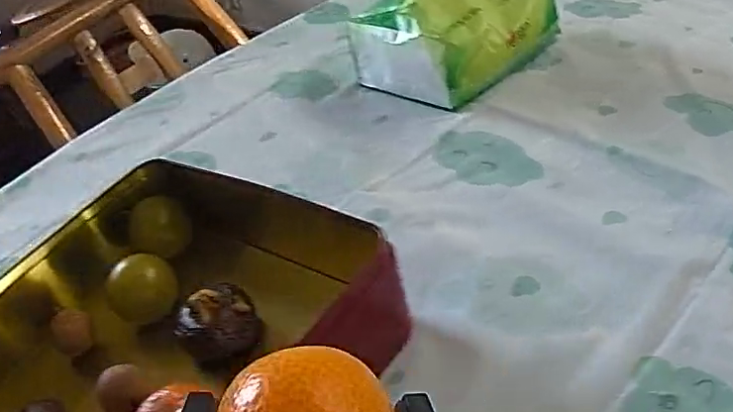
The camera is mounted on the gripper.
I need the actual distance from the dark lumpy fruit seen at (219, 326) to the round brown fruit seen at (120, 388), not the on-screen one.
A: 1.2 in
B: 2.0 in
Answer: B
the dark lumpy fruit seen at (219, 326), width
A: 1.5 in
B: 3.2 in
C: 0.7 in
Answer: A
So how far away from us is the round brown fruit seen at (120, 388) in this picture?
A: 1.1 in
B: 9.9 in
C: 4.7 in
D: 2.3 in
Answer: B
